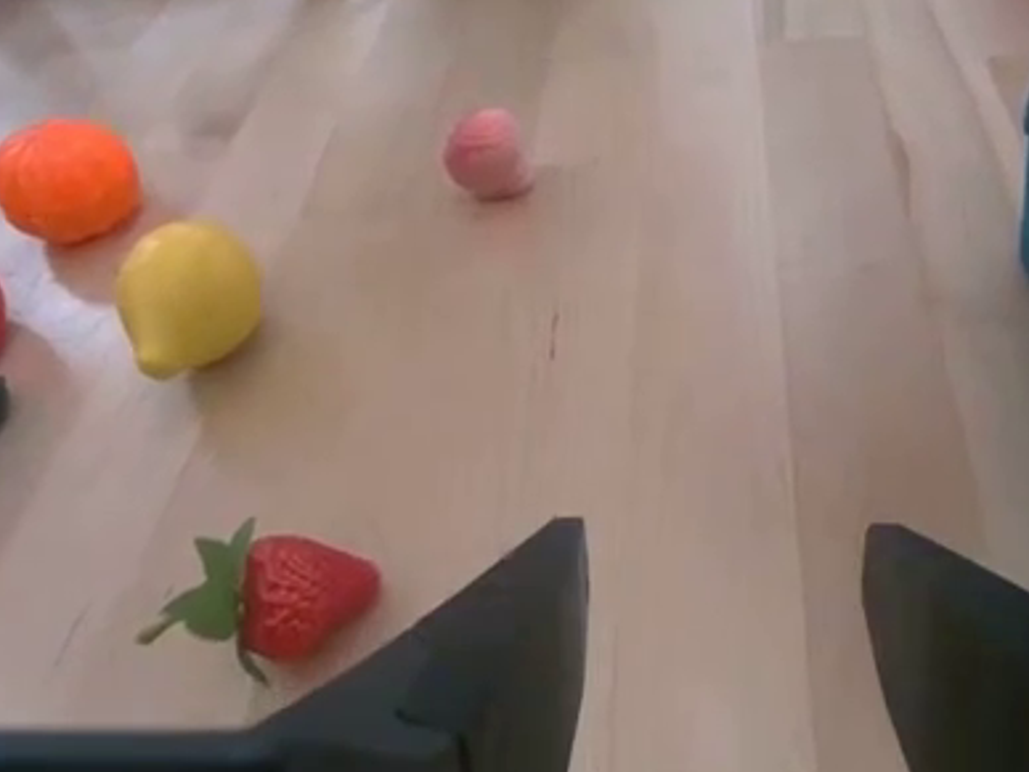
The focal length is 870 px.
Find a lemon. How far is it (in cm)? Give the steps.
Pixel: (192, 309)
Endpoints: (167, 227), (212, 363)
Apparent span = sqrt((212 - 167)^2 + (363 - 227)^2) = 143 px
Physical span ≈ 4.6 cm
Distance = focal length * physical span / apparent span = 870 * 4.6 / 143 = 28.0 cm
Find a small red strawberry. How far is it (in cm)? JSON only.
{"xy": [290, 590], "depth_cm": 21.1}
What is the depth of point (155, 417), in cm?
28.6
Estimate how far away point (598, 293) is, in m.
0.30
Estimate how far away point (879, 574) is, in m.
0.10
